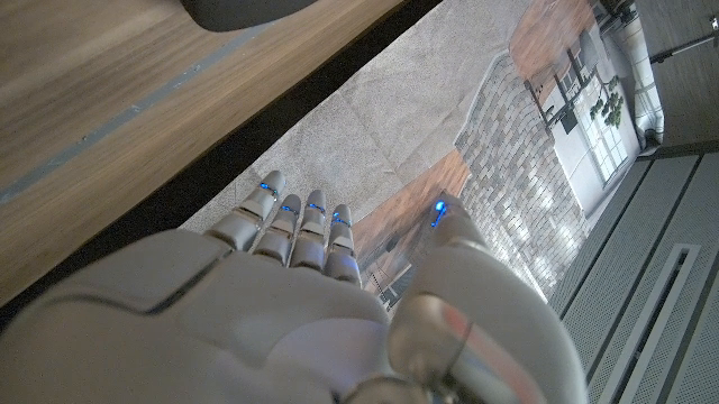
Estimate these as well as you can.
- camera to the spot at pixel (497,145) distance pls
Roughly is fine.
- 65 centimetres
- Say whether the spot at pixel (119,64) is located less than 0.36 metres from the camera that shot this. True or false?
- true
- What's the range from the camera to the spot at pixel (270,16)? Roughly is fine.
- 19 centimetres
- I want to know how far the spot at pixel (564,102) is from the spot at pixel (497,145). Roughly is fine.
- 31 centimetres
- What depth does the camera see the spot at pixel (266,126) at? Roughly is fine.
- 47 centimetres
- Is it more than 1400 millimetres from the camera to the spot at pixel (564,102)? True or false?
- false
